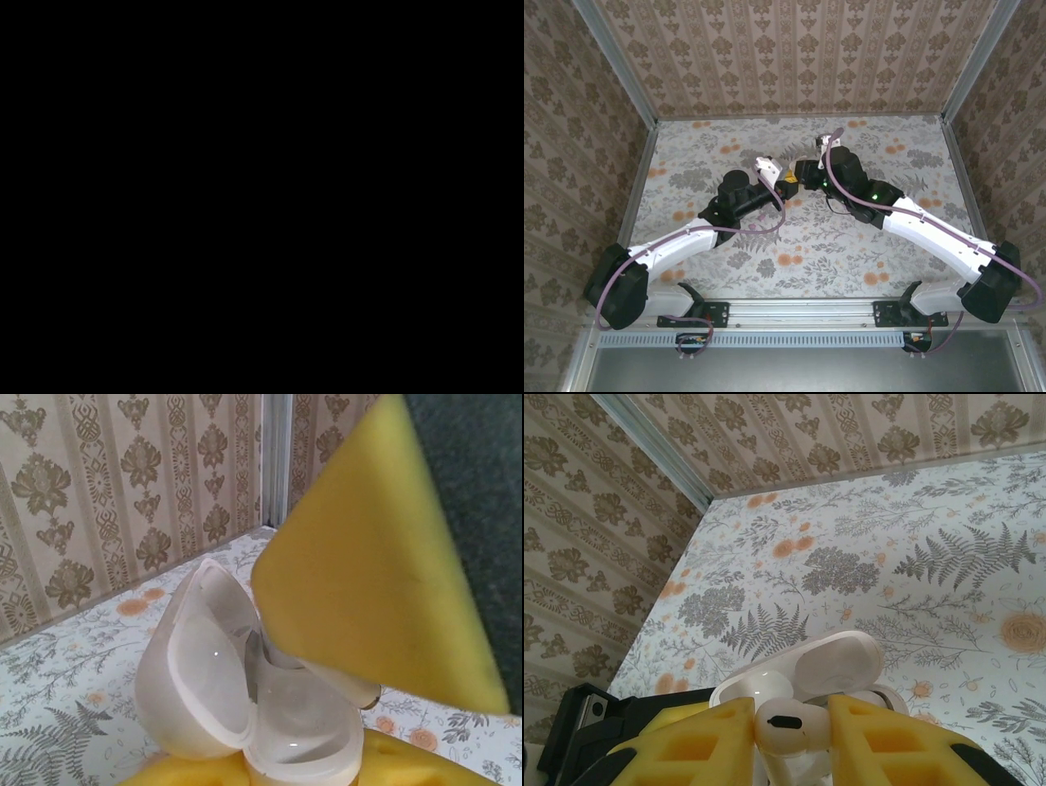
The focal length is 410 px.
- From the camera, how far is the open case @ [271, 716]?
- 73 mm
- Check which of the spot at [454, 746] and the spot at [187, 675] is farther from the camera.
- the spot at [454, 746]
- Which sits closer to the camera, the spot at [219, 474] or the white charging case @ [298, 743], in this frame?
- the white charging case @ [298, 743]
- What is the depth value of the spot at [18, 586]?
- 532 mm
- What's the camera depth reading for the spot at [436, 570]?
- 39 mm
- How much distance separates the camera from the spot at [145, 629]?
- 536 mm
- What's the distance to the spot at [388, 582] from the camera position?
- 43 mm
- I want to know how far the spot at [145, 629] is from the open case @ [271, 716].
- 486 mm
